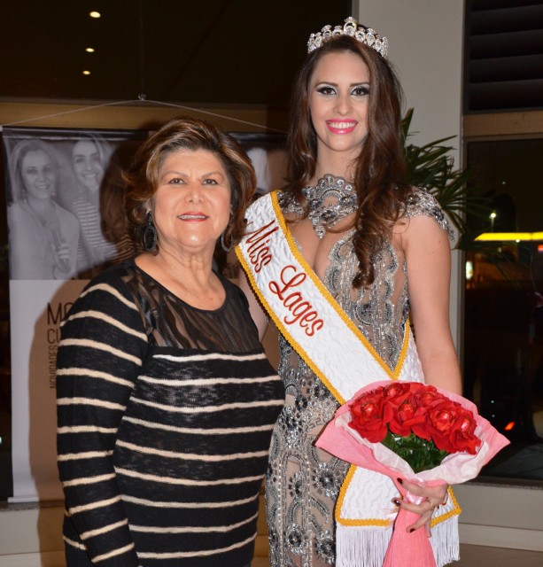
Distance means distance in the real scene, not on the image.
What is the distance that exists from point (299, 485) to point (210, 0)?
275cm

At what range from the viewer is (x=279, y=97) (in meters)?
3.75

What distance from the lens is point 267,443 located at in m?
1.49

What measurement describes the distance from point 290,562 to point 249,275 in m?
0.73

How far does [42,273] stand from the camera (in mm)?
3322

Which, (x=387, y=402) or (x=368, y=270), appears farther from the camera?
(x=368, y=270)

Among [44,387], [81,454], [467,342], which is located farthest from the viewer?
[467,342]

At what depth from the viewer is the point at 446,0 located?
3674 mm

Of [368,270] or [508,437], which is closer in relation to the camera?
[368,270]

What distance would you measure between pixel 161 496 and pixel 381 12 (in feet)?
9.97

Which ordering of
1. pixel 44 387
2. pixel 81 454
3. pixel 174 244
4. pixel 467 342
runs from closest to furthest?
pixel 81 454 → pixel 174 244 → pixel 44 387 → pixel 467 342

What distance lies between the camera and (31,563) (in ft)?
11.3

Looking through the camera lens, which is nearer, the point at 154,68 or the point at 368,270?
the point at 368,270

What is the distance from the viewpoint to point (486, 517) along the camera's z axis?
12.3 ft

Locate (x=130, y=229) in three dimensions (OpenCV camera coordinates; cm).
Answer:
(-30, -11, 153)

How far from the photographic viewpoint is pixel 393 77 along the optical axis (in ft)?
5.87

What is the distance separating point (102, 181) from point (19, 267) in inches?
21.5

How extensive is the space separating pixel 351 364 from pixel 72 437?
72 cm

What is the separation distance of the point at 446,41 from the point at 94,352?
3037 mm

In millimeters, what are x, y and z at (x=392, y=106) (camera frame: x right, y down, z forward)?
(294, -429, 1763)

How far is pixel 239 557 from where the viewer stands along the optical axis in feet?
4.72

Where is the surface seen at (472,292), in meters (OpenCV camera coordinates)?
(1.09, 0.05, 3.94)

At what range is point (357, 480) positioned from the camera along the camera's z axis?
163cm
